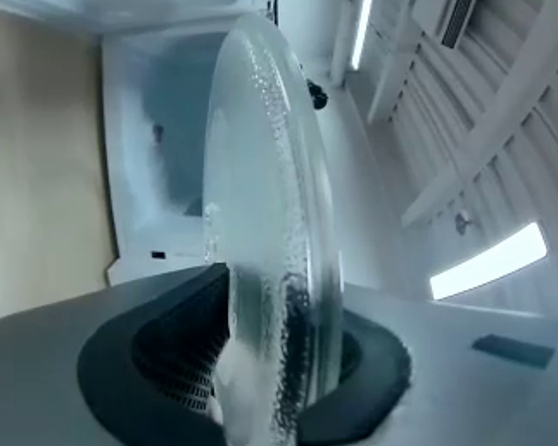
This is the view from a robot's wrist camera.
**Question:** Assess if the spot at pixel x=365, y=237 is at a larger distance from the camera than the spot at pixel x=151, y=56.
(1) Yes (2) No
**Answer:** (1)

**Question:** How far does the spot at pixel x=372, y=223 lie from the point of view of this shot?
(1) 1.12 m (2) 3.28 m (3) 0.65 m (4) 1.92 m
**Answer:** (2)

**Question:** What depth does the camera see the spot at pixel x=396, y=14 at?
(1) 1.46 m (2) 2.60 m
**Answer:** (2)

**Question:** What is the true 3D distance from the spot at pixel x=342, y=225 to the spot at pixel x=396, y=14?
(1) 2.83 m (2) 4.34 m
**Answer:** (1)

**Question:** What's the spatial distance between the spot at pixel x=439, y=267 and the spot at pixel x=372, y=223?
(1) 0.94 m (2) 1.38 m
**Answer:** (1)

**Question:** How much distance separates the camera from the spot at pixel x=342, y=225?
(1) 3.27 m (2) 9.20 m (3) 1.95 m (4) 5.48 m
**Answer:** (1)

**Question:** Along the viewing direction, how far away is the spot at pixel x=439, y=267?
(1) 3.00 m (2) 4.86 m
**Answer:** (1)

